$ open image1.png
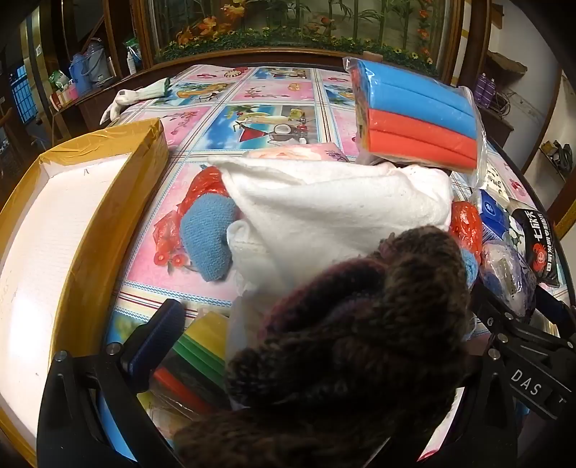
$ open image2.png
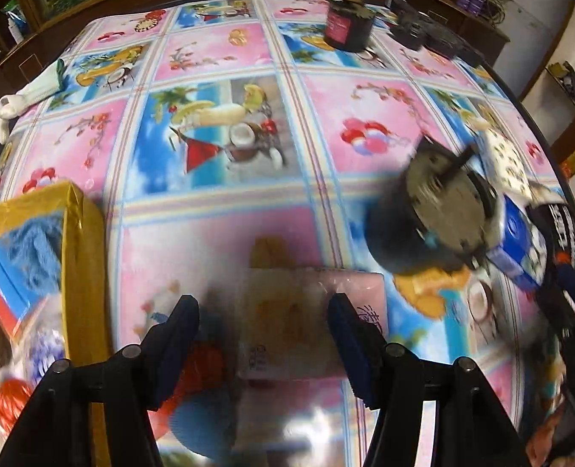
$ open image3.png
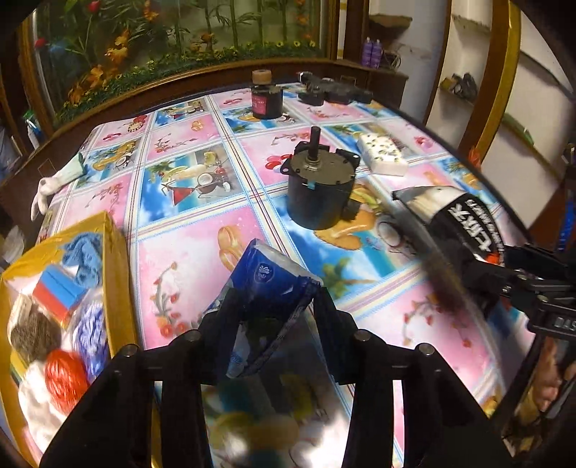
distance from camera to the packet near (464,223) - 12 centimetres
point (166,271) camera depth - 18 centimetres
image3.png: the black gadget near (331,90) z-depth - 41 centimetres
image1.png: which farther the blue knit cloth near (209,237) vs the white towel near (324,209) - The blue knit cloth
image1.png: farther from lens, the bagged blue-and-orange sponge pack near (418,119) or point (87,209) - Point (87,209)
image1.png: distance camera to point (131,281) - 12 centimetres
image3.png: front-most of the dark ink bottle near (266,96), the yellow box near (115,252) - The yellow box
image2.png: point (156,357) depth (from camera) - 7 centimetres
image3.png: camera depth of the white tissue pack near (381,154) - 25 centimetres
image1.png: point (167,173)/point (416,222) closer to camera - Point (416,222)
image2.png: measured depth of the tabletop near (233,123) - 19 centimetres
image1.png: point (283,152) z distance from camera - 15 centimetres
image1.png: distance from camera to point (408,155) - 9 centimetres
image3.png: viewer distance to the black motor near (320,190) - 17 centimetres
